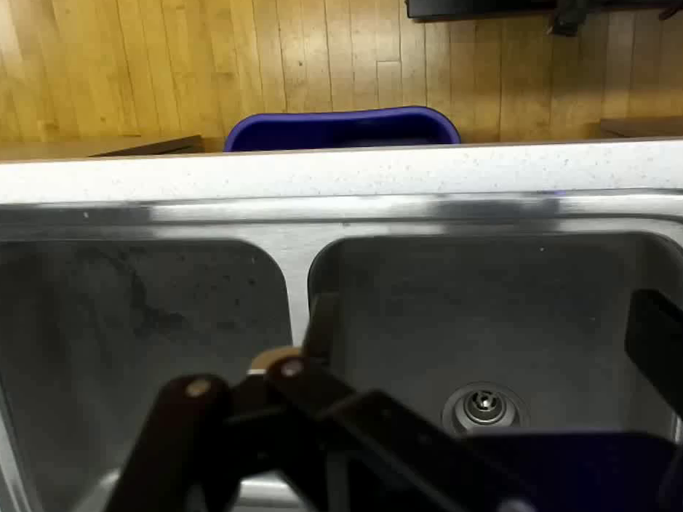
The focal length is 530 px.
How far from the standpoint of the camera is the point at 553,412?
2.087 feet

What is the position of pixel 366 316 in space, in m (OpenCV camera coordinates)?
(0.032, 0.075, 0.653)

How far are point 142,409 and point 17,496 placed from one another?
164mm

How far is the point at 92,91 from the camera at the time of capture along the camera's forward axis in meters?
1.495

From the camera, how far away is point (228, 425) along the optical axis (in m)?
0.111

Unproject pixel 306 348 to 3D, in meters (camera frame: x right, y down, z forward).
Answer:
(-0.008, 0.022, 0.129)

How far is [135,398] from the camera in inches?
29.83

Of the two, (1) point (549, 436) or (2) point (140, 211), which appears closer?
(1) point (549, 436)

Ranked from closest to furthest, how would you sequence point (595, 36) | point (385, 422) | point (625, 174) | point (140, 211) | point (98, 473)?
point (385, 422), point (625, 174), point (140, 211), point (98, 473), point (595, 36)

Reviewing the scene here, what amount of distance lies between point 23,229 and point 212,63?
3.049ft

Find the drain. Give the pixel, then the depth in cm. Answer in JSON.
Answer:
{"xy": [484, 405], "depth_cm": 65.4}

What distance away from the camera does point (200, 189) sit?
532 mm

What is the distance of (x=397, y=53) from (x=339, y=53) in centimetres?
14.5

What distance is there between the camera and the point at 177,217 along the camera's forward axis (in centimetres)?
54.0

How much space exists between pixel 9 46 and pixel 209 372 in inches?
50.46

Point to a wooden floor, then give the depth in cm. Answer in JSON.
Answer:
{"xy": [147, 76], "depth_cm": 144.9}

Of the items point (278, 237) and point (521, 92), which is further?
point (521, 92)

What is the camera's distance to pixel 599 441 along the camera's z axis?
92 millimetres

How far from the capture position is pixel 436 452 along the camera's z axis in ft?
0.274
